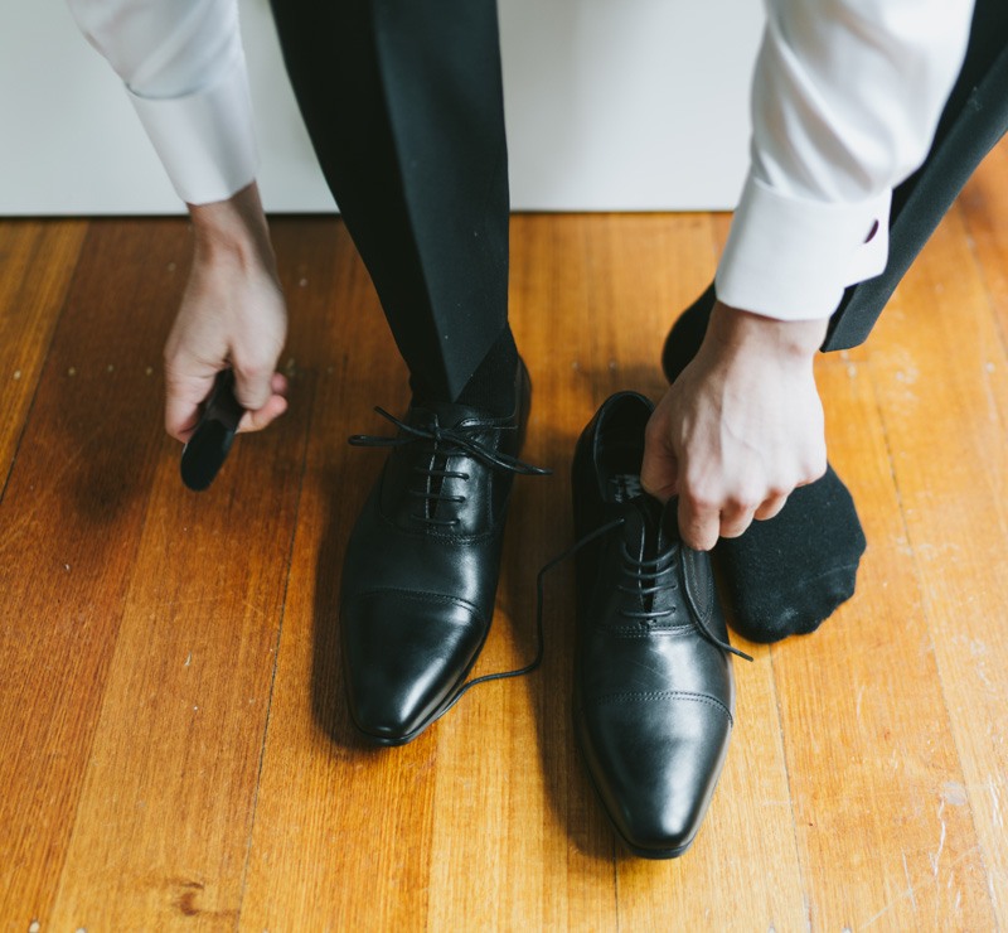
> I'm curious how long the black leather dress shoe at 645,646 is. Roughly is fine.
Approximately 0.29 metres.
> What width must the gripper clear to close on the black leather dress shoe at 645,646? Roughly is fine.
Approximately 0.09 metres.
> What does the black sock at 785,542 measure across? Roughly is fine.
Approximately 0.10 metres.
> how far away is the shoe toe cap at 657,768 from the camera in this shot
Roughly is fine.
Approximately 0.77 metres.
